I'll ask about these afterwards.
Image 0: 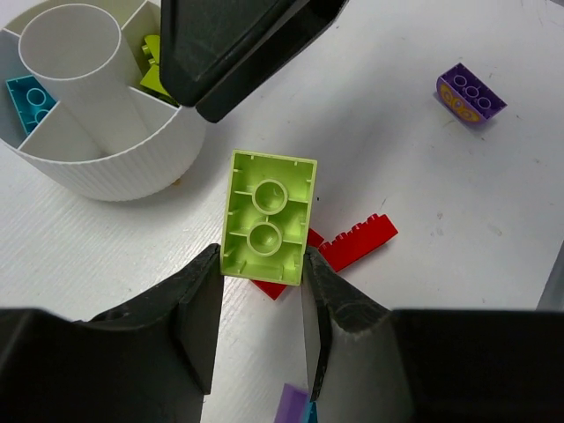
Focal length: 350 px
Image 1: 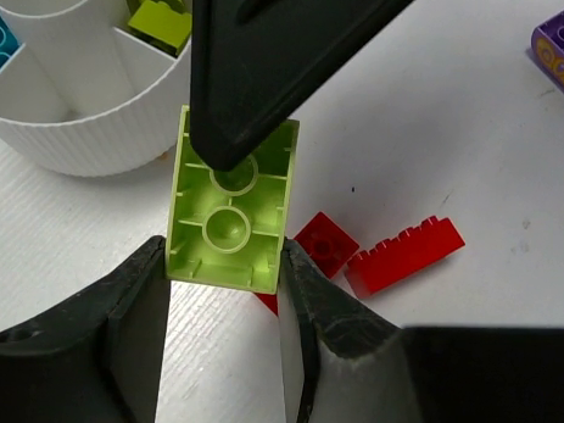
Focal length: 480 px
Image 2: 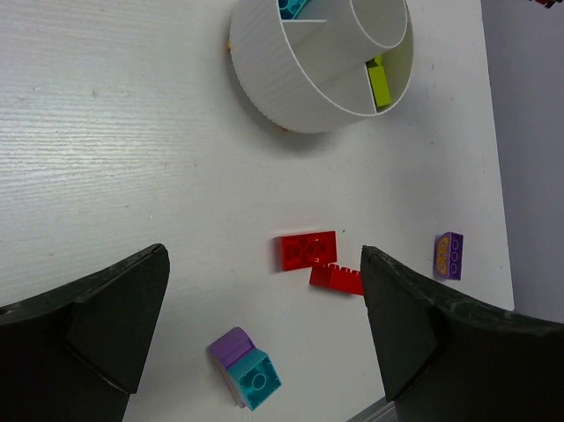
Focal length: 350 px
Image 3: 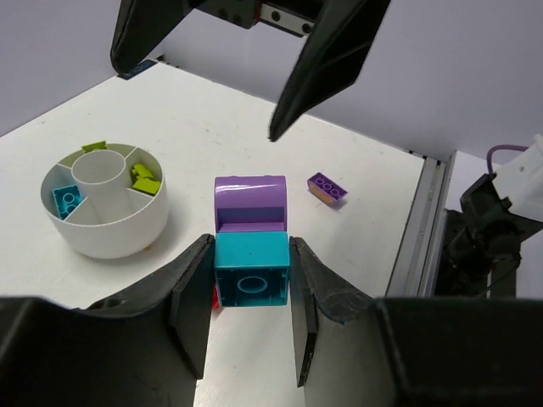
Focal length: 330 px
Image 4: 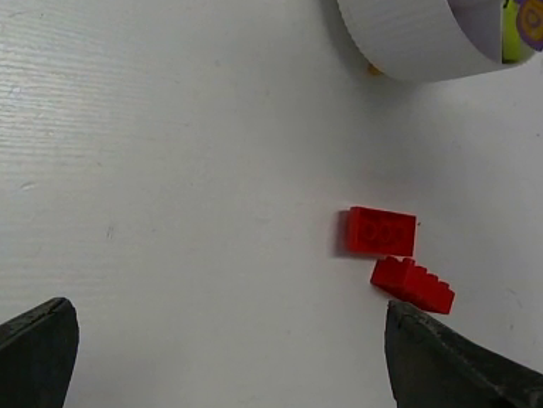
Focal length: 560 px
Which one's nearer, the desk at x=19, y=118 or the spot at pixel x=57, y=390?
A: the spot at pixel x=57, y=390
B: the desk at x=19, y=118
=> A
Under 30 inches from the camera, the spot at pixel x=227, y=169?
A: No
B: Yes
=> B
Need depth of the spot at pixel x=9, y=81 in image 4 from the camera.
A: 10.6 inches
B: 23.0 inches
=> A
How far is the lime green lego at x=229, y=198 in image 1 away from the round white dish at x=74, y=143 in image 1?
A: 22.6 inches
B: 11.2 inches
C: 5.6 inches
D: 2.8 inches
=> C
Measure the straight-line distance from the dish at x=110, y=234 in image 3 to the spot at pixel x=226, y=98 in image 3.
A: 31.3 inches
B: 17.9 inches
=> B
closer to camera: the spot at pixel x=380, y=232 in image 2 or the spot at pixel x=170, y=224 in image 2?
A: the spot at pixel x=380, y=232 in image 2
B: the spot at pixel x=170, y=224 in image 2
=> B
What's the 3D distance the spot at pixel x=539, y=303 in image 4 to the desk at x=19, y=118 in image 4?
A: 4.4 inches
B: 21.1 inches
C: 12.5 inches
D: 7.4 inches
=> B
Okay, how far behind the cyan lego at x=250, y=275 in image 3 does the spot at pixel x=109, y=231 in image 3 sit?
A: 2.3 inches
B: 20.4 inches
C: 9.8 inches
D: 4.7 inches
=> C
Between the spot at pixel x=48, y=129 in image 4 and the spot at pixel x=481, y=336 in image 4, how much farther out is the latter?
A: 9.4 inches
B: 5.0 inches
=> A
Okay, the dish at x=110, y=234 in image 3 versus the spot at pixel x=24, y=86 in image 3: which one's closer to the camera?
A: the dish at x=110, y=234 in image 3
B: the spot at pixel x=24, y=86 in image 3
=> A
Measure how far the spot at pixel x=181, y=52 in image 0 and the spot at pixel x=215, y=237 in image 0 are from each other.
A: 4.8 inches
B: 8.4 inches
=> B
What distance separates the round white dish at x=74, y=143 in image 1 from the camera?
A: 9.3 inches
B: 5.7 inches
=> A
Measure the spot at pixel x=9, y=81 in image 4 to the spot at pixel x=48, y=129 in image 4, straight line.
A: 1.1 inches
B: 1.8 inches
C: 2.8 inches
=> A
